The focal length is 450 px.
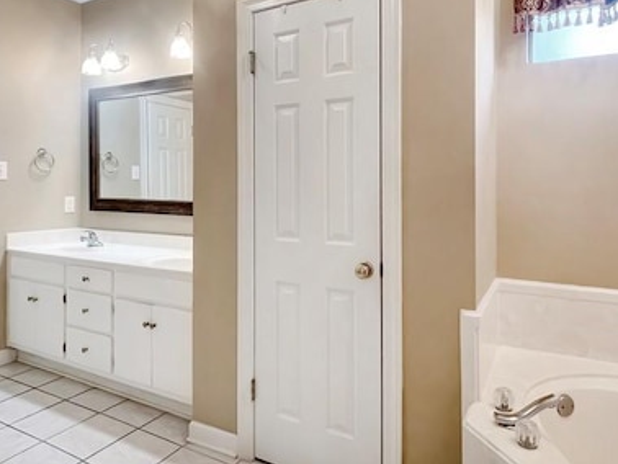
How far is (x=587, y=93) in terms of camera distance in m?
1.81

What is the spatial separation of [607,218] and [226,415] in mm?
1820

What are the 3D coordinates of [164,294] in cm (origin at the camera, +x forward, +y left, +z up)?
(237, 74, -31)

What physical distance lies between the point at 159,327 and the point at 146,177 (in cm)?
114

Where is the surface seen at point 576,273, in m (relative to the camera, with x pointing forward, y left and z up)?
(1.90, -1.11, -0.17)

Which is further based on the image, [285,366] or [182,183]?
[182,183]

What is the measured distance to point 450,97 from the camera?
1.53 m

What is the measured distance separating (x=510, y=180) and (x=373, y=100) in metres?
0.79

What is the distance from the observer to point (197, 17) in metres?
2.03

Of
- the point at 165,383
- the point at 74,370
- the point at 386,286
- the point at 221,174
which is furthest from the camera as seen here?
the point at 74,370

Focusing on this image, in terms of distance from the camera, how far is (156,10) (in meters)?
2.97

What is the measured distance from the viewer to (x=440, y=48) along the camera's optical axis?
1533 millimetres

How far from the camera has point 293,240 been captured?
185 centimetres

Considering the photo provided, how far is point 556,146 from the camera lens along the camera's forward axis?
1881 mm

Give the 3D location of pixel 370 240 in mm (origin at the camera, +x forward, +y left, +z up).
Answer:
(1695, -228, -27)

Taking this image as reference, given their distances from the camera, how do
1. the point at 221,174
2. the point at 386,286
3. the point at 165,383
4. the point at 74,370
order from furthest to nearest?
the point at 74,370, the point at 165,383, the point at 221,174, the point at 386,286

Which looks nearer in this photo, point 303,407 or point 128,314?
point 303,407

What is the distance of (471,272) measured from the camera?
5.08 feet

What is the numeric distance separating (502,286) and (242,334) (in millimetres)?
1152

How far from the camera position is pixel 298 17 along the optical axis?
177 centimetres

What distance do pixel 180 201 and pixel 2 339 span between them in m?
1.53

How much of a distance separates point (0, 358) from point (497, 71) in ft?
11.3

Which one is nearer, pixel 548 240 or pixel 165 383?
pixel 548 240
